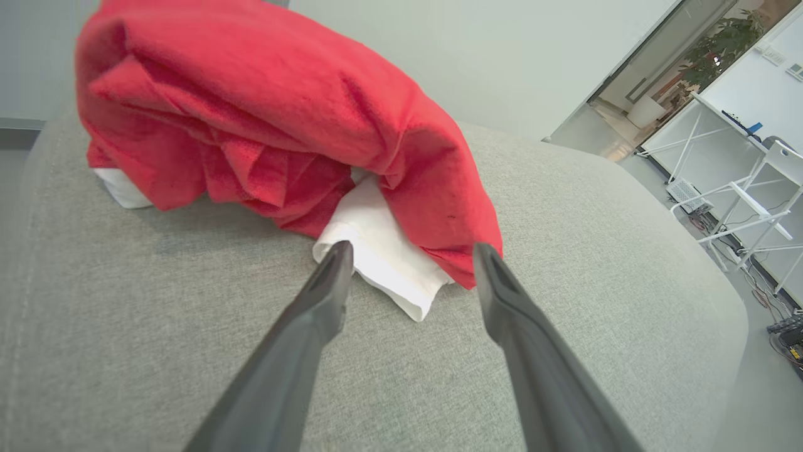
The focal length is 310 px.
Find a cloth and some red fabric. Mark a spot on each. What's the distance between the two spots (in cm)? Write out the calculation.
Cloth: at (394, 265), depth ≈ 18.3 cm
Red fabric: at (238, 102), depth ≈ 10.7 cm
Offset in the image plane ≈ 8.7 cm
Depth offset = 18.3 - 10.7 = 7.6 cm
Distance = √(offset in the image plane² + depth offset²) = √(8.7² + 7.6²) = 11.6 cm
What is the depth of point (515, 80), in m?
0.789
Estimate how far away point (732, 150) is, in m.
2.507
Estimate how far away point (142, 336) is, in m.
0.132
